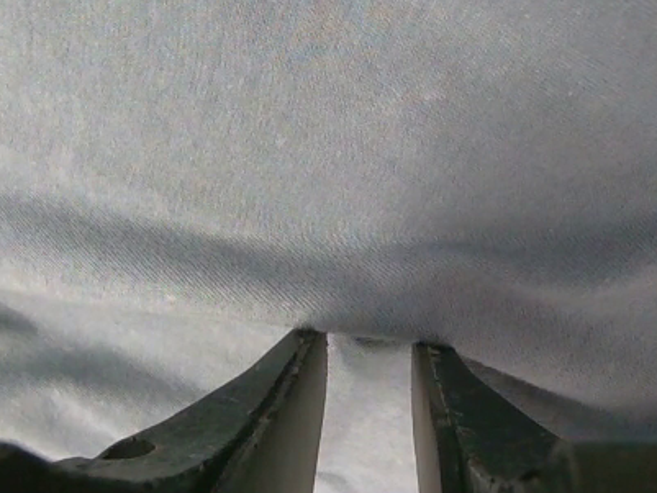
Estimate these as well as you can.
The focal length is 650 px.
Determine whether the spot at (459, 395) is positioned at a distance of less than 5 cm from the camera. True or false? false
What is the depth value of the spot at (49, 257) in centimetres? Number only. 18.1
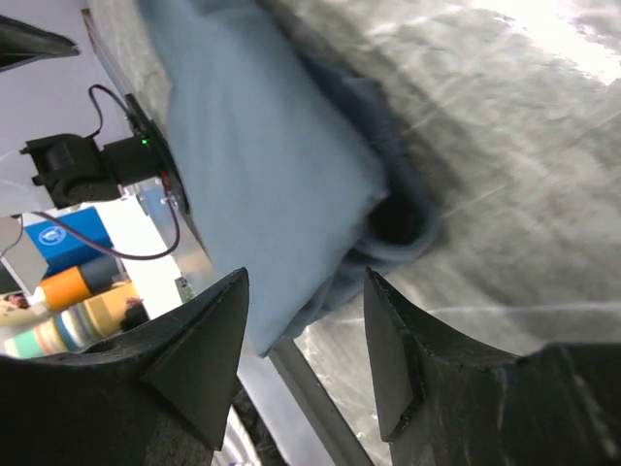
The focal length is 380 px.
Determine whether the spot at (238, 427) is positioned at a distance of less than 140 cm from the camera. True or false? true
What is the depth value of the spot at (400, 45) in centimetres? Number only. 13.0
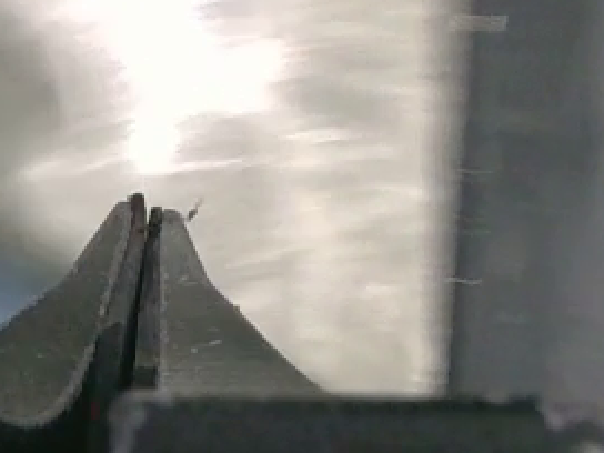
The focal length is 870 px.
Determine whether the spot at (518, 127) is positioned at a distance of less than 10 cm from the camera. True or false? false
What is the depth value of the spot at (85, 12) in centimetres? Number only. 17.3
